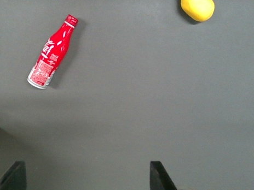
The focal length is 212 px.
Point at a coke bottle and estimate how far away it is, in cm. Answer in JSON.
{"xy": [52, 53], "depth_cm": 47.8}
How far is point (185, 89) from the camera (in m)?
0.543
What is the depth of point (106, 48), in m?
0.527
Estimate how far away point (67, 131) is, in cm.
57.8
